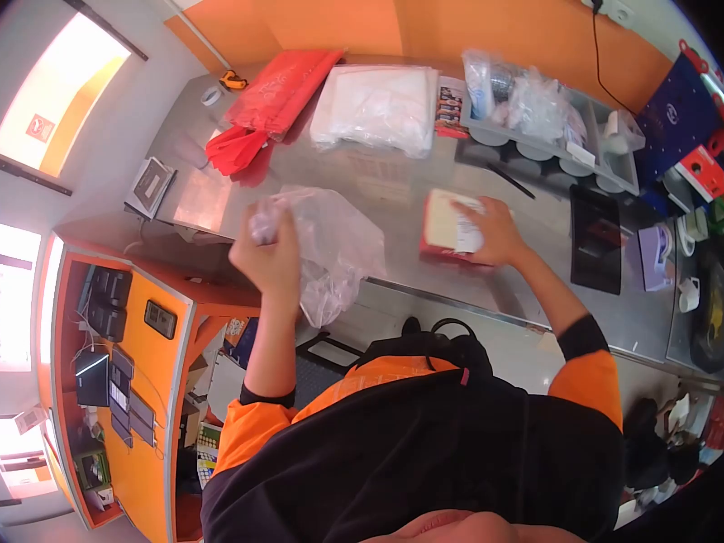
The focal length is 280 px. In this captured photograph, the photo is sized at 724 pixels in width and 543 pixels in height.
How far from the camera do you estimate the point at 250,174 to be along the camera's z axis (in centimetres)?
75.6

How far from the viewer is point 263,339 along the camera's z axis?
332 millimetres

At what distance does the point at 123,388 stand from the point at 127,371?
108 millimetres

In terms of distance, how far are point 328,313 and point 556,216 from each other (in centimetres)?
67.1

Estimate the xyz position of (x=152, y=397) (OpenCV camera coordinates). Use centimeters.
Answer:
(-69.6, 41.7, 66.4)

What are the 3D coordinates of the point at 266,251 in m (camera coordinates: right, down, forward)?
(-0.097, -0.021, 0.273)

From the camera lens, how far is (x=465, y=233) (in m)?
0.47

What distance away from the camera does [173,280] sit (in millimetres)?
1286

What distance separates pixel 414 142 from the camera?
569 millimetres

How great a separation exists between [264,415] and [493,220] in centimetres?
47.8

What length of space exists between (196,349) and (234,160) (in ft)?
1.89

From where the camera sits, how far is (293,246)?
0.28m

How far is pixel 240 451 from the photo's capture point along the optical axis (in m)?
0.24

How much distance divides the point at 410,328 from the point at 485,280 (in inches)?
29.57

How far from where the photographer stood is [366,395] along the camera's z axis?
27.8 cm

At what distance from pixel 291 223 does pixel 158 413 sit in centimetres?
87.7

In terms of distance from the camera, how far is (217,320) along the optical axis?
0.85 meters

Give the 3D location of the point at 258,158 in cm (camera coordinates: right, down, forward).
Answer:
(-29.6, -33.2, 72.5)
